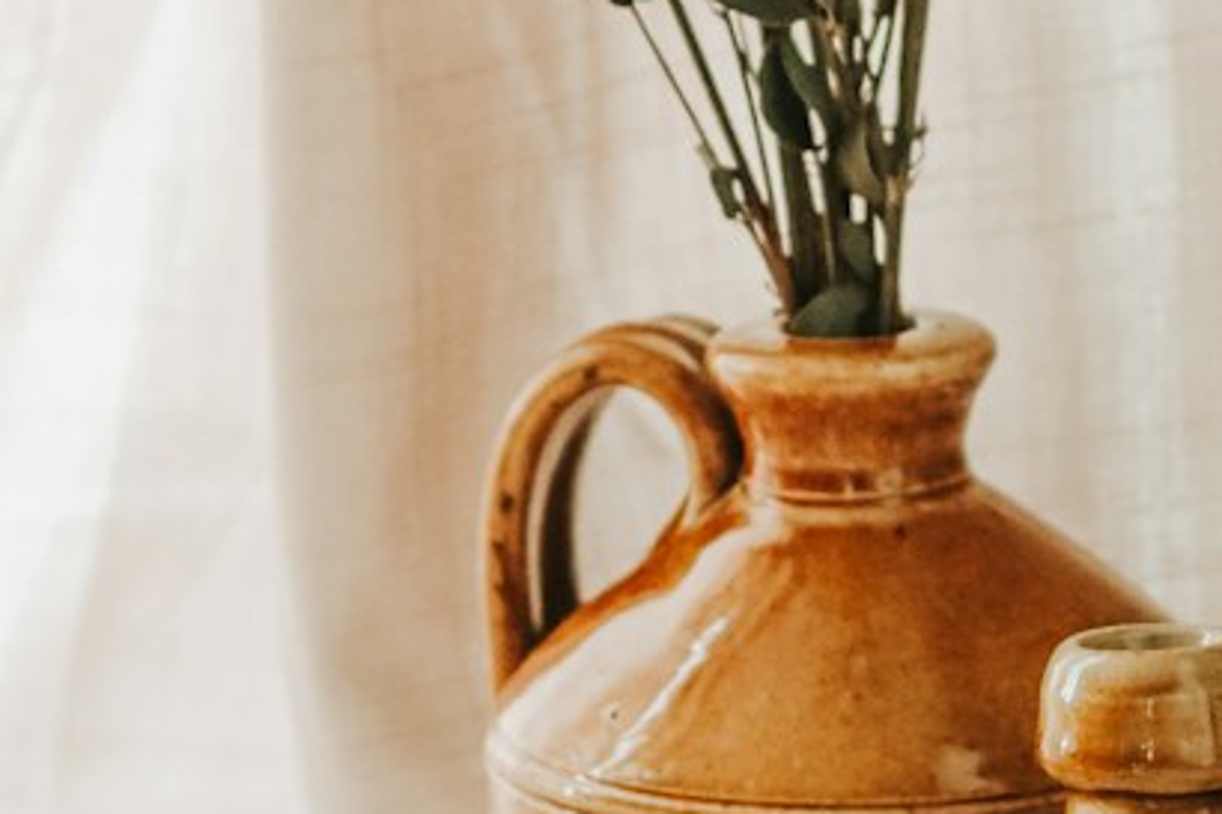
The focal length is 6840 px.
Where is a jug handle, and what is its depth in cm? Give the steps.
Location: (555, 466)
Edges: (490, 648), (698, 317)
Apparent span = sqrt((698 - 490)^2 + (648 - 317)^2) = 391 px
Actual span: about 7.0 cm
Depth = focal length * actual span / apparent span = 6840 * 7.0 / 391 = 122.5 cm
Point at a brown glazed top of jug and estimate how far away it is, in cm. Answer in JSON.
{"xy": [818, 621], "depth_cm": 115.0}
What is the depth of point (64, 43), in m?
1.385
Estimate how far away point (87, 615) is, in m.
1.388
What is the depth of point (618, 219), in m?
1.335
